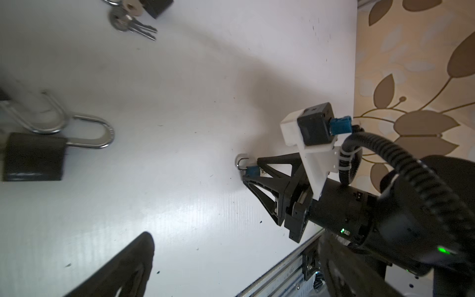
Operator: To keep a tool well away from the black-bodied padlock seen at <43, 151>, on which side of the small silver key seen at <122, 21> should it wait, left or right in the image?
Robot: Right
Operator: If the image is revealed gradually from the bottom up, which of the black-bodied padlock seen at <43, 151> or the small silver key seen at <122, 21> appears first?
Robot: The black-bodied padlock
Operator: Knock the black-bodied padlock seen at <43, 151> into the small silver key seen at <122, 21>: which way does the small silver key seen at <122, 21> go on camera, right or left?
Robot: Right
